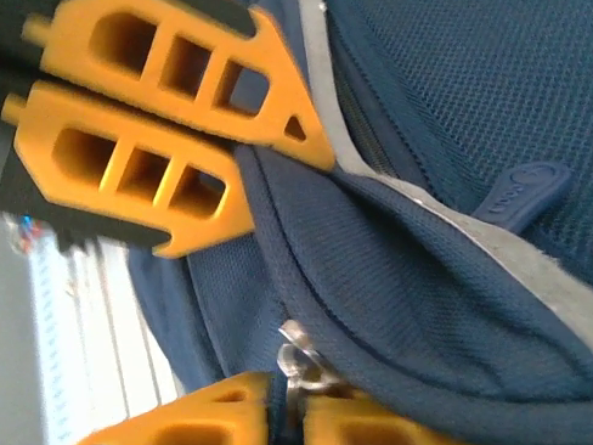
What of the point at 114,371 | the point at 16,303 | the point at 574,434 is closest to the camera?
the point at 574,434

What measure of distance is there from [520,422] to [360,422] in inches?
0.88

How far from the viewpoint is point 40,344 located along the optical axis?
384 millimetres

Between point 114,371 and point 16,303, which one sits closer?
point 114,371

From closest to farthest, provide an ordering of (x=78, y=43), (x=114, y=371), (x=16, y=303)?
1. (x=78, y=43)
2. (x=114, y=371)
3. (x=16, y=303)

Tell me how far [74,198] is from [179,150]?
2.3 centimetres

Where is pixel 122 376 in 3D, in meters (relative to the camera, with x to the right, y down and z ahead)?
(-0.118, 0.104, 0.319)

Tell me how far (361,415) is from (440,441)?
0.012 meters

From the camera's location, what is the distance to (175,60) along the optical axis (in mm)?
99

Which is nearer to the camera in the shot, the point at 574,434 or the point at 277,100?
the point at 574,434

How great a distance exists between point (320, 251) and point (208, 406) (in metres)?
0.034

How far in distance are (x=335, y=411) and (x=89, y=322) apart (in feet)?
1.075

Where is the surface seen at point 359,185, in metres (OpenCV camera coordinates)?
(0.014, -0.008, 0.109)

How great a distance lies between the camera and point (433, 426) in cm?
6.8

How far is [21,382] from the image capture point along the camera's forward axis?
385mm

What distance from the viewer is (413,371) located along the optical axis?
75 mm

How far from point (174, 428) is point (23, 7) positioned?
3.18 inches

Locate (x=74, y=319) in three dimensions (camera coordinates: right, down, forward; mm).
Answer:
(-173, 75, 367)

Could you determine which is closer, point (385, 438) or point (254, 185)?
point (385, 438)

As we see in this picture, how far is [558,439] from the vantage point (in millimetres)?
62

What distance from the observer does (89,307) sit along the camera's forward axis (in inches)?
14.16

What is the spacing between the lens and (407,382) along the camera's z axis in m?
0.073

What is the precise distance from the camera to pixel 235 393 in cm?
8.1
